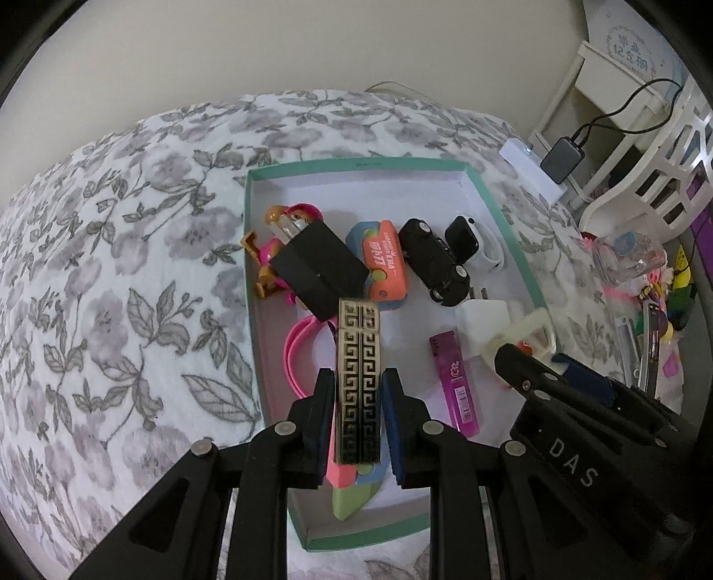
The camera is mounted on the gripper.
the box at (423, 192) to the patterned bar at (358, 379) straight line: 22.2 centimeters.
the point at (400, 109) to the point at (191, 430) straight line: 47.2 centimeters.
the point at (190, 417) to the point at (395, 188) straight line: 27.5 centimeters.
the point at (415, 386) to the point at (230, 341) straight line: 13.9 centimeters.
